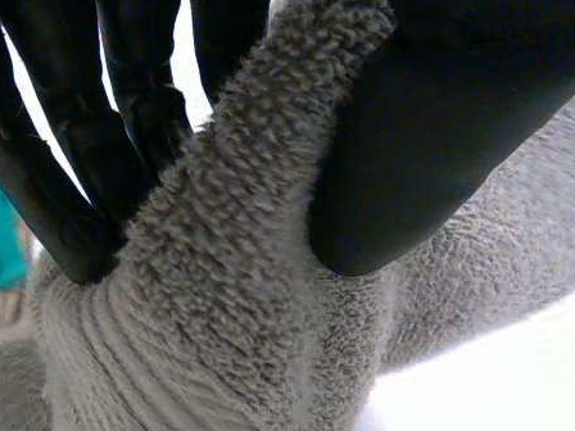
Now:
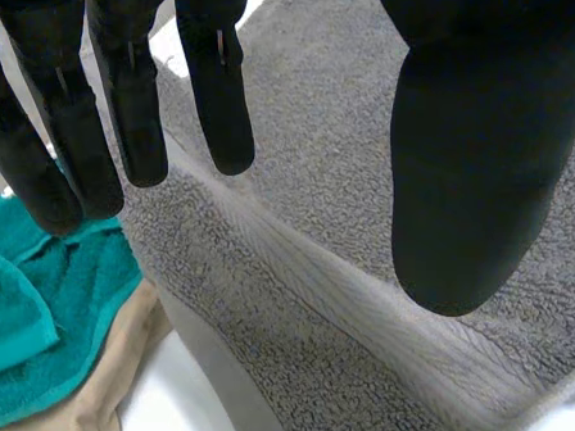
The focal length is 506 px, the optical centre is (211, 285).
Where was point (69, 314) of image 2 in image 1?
out of view
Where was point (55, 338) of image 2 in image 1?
out of view
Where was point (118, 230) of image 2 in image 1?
out of view
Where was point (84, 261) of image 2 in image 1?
out of view
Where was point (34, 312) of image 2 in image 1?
out of view
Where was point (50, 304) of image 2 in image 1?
out of view
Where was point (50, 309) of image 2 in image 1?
out of view
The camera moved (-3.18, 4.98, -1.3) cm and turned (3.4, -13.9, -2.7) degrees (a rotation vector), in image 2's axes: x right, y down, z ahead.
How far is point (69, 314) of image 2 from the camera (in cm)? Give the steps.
In image 1: out of view, so can't triangulate
Depth ≈ 29.0 cm
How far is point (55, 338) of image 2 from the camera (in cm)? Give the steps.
In image 1: out of view, so can't triangulate
Depth ≈ 28.4 cm
